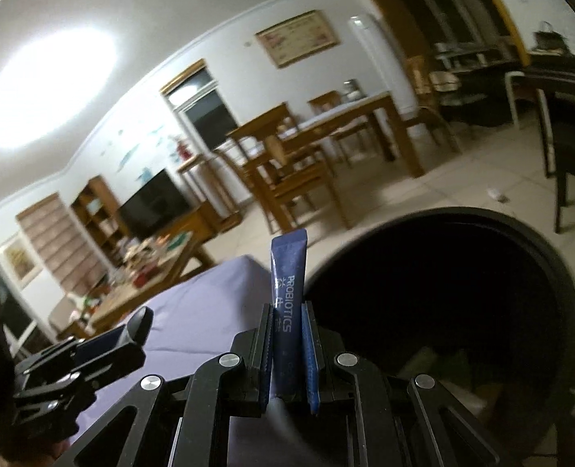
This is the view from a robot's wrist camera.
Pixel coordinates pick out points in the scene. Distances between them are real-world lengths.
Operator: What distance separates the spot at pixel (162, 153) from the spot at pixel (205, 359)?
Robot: Approximately 12.4 feet
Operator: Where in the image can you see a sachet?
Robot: (288, 281)
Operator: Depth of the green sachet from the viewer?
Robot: Not in this picture
